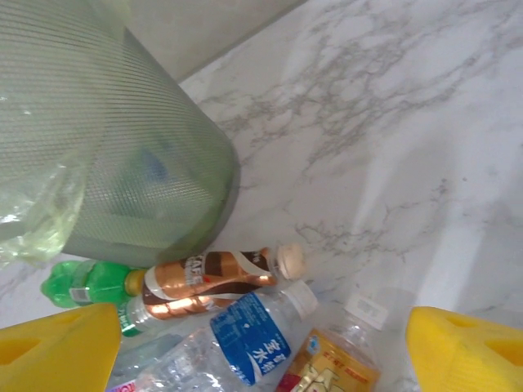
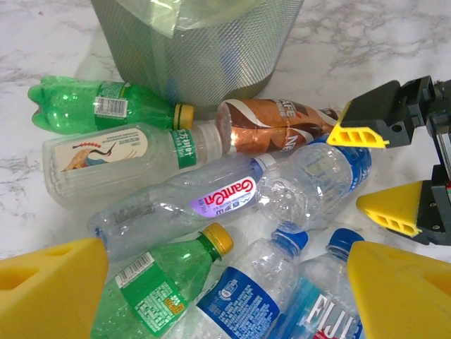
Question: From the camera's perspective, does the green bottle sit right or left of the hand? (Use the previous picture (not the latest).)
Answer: left

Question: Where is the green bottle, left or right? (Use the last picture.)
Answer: left

